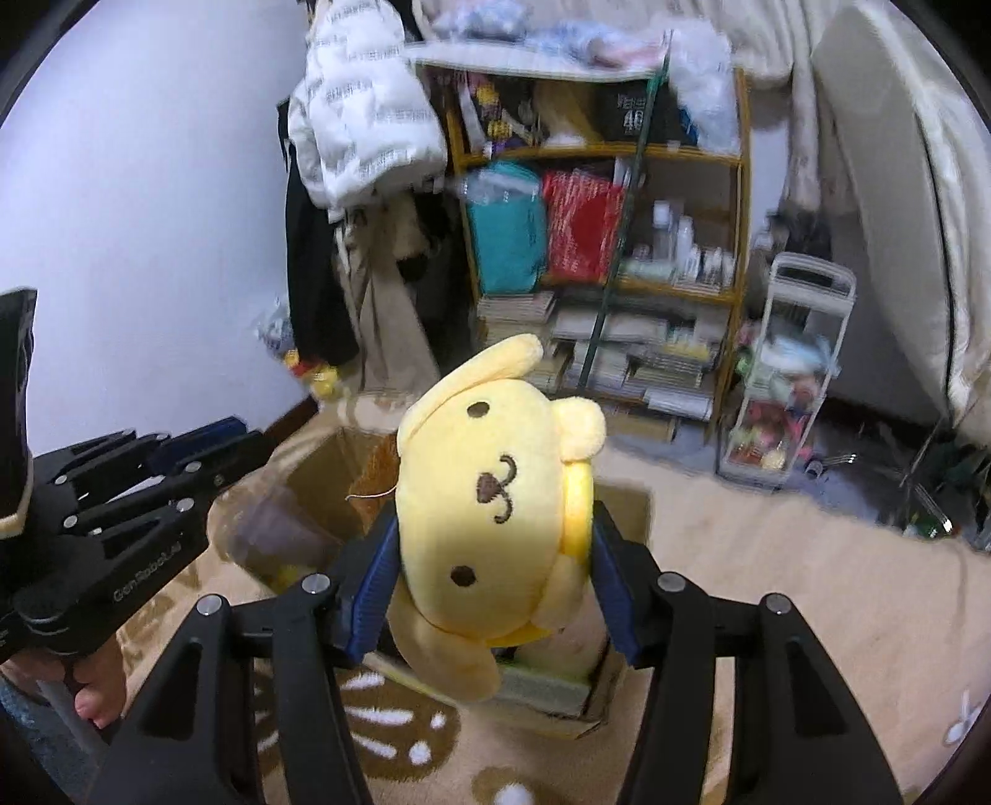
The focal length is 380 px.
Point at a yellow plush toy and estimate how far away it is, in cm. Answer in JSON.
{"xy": [493, 490], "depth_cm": 9.9}
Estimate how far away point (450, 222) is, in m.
1.055
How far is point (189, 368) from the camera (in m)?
0.857
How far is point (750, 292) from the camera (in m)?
0.702
